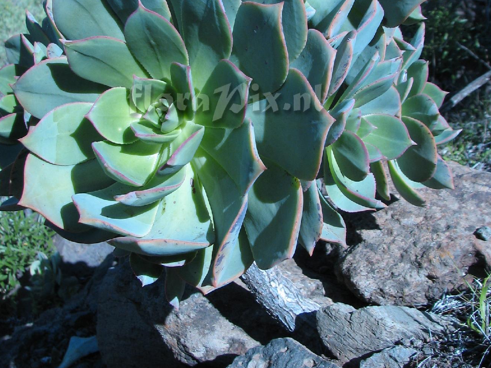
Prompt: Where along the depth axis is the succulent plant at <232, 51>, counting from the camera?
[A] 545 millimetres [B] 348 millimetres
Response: A

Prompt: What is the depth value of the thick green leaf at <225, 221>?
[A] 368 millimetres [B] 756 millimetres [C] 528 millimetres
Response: C

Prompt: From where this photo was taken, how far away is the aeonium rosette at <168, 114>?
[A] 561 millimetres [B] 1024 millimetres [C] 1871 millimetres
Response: A

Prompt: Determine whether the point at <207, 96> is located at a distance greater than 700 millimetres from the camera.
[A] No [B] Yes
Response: A

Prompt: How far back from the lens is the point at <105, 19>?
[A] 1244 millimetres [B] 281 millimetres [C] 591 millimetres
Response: C

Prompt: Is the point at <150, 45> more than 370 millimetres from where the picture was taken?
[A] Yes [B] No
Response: A

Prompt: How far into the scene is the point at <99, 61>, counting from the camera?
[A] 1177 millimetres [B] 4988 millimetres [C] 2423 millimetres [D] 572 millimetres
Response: D

